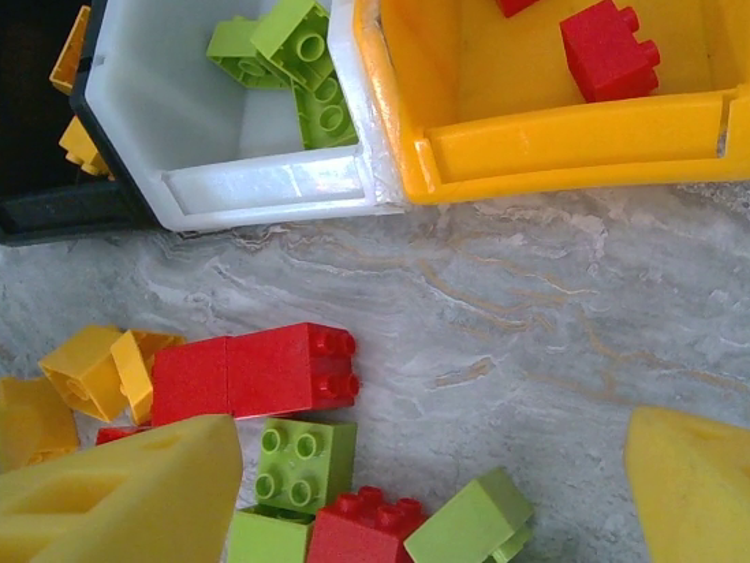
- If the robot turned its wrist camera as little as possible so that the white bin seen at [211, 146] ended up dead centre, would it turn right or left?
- Left.
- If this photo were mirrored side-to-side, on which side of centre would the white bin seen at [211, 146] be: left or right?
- Right.
